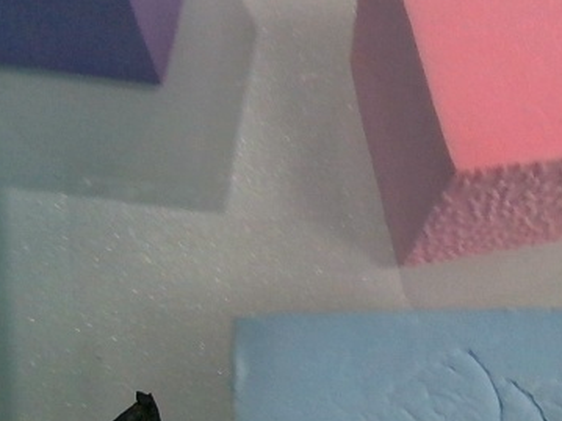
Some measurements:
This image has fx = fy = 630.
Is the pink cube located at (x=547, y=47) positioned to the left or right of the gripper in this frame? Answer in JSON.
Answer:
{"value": "right"}
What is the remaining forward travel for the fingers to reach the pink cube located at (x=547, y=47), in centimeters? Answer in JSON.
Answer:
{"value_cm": 3.9}
